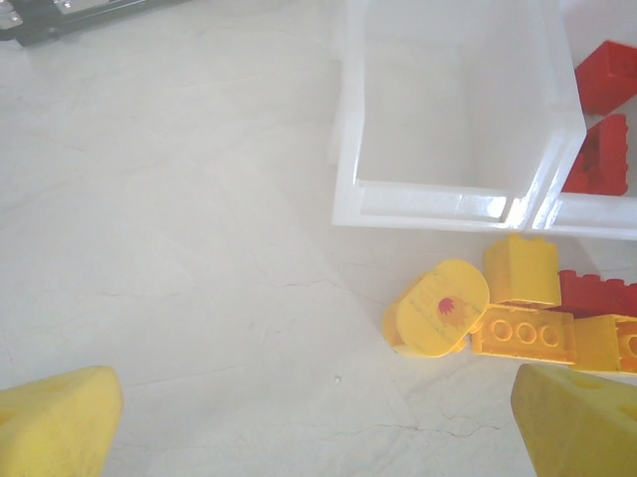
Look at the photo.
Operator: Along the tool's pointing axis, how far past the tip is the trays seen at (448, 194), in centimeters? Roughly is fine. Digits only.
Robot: 15
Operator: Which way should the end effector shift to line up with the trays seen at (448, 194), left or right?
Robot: right
